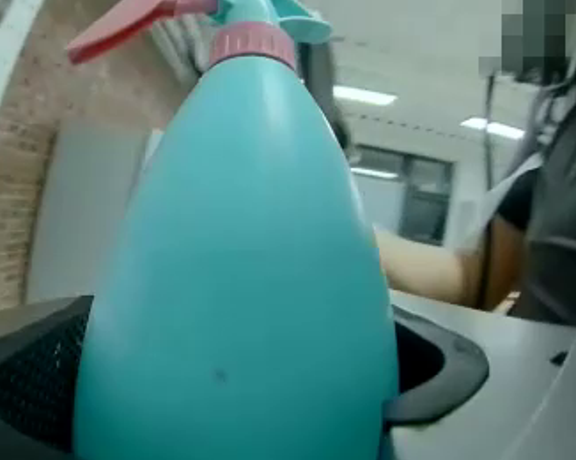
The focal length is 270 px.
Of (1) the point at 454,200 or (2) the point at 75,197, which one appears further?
(1) the point at 454,200

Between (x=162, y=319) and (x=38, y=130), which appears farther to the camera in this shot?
(x=38, y=130)

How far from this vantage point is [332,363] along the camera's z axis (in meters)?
0.071

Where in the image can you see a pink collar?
(250,41)

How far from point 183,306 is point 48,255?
1503 millimetres

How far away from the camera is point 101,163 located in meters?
1.039

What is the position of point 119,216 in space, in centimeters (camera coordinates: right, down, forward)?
(-76.4, -3.3, 108.4)

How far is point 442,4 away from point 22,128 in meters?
2.859

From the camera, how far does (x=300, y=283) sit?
7.0 centimetres

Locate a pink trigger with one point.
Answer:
(123, 27)

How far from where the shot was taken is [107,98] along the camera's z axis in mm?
1406

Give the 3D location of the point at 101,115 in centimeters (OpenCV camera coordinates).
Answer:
(-124.2, -73.9, 140.6)

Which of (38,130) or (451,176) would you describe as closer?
(38,130)

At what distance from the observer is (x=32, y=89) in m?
0.775

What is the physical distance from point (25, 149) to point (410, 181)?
4.754m

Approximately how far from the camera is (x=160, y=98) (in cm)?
222.8

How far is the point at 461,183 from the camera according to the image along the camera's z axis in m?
4.290

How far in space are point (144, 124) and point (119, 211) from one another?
1.409 m

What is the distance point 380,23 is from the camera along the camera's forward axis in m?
1.884
